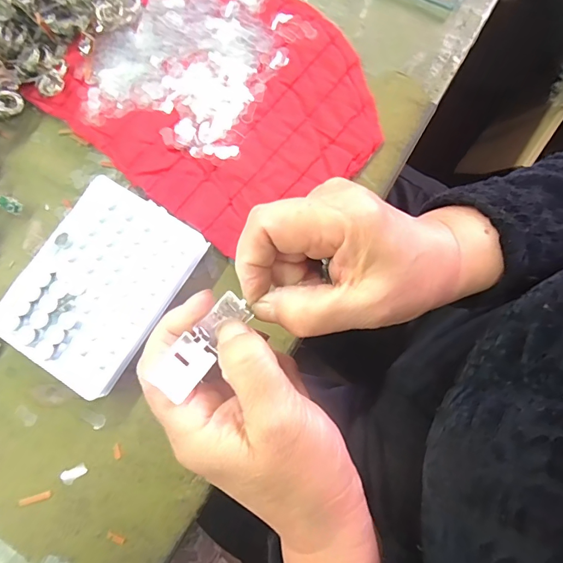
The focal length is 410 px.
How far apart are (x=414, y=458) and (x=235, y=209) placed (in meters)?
0.25

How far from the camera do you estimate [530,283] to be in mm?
226

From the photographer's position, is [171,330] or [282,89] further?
[282,89]

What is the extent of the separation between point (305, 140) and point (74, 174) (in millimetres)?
187

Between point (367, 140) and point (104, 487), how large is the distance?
1.024 ft

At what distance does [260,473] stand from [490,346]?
0.432 feet

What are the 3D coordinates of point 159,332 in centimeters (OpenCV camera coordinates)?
(-5.5, 2.3, 18.2)

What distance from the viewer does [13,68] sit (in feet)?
1.07

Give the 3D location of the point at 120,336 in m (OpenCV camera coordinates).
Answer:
(-0.108, 0.037, 0.271)

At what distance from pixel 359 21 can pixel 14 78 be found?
0.944 feet

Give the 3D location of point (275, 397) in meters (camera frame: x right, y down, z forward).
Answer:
(-0.003, 0.048, 0.169)

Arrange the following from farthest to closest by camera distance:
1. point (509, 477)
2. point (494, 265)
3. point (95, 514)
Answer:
point (95, 514)
point (494, 265)
point (509, 477)

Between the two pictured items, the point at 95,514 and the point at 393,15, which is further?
the point at 393,15

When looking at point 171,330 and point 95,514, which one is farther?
point 95,514

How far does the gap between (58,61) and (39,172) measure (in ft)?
0.30

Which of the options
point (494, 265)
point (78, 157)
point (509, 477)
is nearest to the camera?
point (509, 477)

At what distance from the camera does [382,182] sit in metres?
0.32

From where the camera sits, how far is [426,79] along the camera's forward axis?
340 millimetres

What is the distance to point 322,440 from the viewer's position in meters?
0.17

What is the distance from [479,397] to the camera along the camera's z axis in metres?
0.20

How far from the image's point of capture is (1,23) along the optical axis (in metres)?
0.31

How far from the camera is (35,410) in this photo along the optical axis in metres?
0.28

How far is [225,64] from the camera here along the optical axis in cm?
34.1
